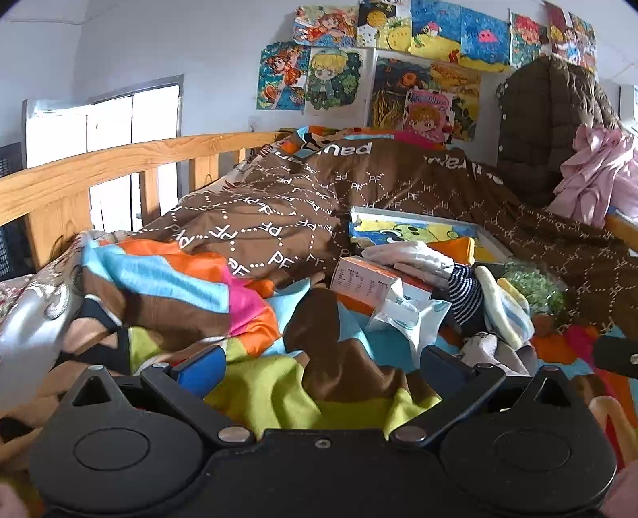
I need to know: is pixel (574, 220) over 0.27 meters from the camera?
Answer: Yep
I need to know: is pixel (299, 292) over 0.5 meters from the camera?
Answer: Nope
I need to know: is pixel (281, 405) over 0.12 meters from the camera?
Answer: Yep
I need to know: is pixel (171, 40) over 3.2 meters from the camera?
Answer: Nope
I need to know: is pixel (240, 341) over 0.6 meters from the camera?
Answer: Nope
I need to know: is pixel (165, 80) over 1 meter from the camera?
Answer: Yep
